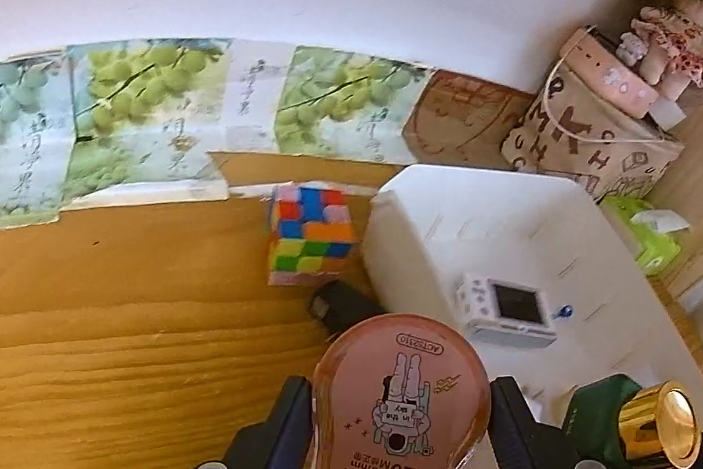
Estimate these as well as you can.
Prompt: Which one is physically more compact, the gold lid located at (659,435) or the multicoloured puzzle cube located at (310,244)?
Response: gold lid

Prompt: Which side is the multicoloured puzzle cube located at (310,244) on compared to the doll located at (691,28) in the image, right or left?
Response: left

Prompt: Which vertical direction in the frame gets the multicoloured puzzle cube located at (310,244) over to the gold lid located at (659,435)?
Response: down

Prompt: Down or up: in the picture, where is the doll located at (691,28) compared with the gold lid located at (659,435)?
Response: up

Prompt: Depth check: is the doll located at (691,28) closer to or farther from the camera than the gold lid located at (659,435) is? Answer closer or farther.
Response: farther

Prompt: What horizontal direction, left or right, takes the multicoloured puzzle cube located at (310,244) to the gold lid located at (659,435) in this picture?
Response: right

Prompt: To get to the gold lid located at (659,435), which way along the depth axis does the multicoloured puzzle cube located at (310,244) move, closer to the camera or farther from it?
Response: closer

